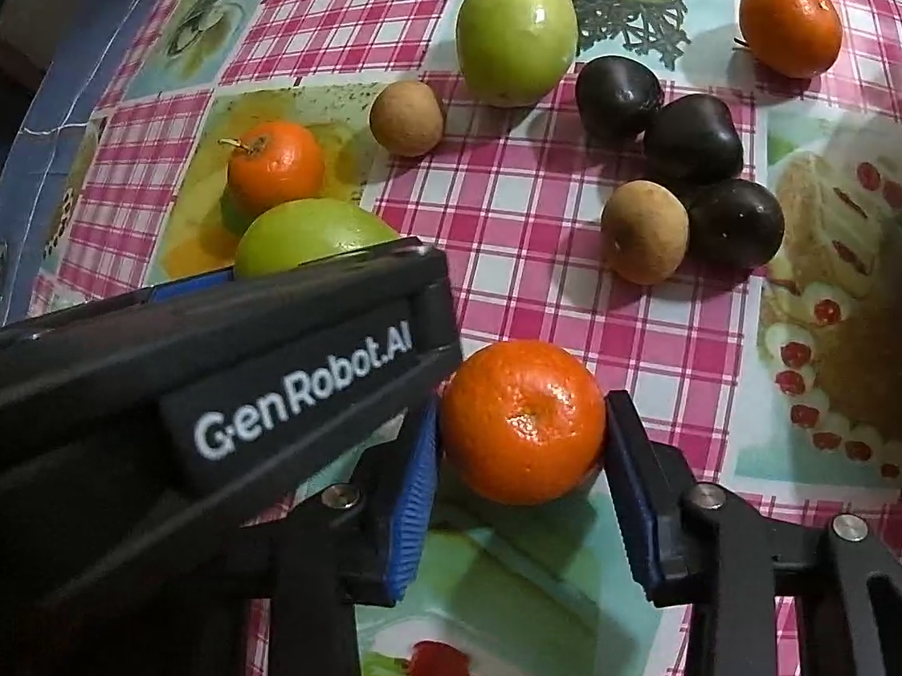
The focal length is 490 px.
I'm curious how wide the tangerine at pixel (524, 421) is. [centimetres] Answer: The tangerine at pixel (524, 421): about 3.7 cm.
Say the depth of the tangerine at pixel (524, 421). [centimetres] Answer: The tangerine at pixel (524, 421) sits about 10.1 cm away.
